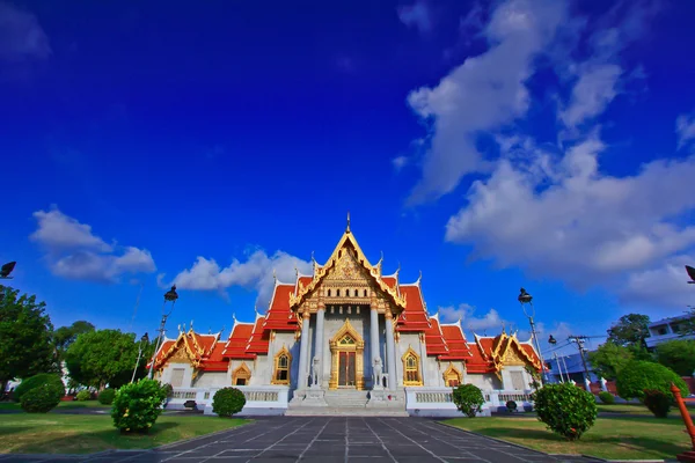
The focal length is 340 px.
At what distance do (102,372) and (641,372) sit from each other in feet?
169

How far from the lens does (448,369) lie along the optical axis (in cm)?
2941

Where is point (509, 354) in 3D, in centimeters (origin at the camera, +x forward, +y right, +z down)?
(3009, 1419, 1083)

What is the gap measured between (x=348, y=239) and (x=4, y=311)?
33654 millimetres

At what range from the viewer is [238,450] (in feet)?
27.4

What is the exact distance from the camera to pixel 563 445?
9211 mm

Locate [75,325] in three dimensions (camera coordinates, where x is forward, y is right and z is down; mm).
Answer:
(65812, -52171, 18132)

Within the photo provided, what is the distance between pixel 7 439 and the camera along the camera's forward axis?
8695 millimetres

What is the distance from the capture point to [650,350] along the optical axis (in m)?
58.4

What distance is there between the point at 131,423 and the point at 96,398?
45.3 meters

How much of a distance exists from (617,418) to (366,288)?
1585cm

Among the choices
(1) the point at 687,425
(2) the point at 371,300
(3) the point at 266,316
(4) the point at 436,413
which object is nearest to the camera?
(1) the point at 687,425

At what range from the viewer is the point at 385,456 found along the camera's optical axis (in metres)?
7.77

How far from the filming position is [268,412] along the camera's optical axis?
2064 cm

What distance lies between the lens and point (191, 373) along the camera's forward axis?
29094 millimetres

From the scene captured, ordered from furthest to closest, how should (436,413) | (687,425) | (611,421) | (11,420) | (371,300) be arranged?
(371,300)
(436,413)
(611,421)
(11,420)
(687,425)

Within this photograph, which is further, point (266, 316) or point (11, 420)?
point (266, 316)

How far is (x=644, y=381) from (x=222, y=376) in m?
29.8

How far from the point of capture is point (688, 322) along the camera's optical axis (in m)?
37.6

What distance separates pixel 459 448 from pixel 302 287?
2118cm

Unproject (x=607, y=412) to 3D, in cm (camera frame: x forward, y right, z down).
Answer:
(2125, 1613, 1124)

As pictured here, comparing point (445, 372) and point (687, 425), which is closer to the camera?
point (687, 425)

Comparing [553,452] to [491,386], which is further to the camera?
[491,386]
